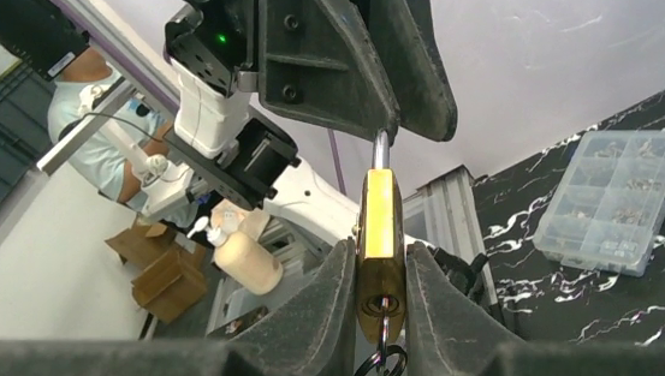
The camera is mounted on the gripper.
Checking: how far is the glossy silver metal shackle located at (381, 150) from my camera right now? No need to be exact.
around 0.17 m

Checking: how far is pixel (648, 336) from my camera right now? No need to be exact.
around 0.52 m

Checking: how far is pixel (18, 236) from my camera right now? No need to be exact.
around 2.39 m

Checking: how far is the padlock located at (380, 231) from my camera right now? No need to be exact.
around 0.12 m

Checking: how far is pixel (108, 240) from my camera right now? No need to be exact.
around 2.72 m

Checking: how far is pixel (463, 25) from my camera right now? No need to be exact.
around 0.73 m

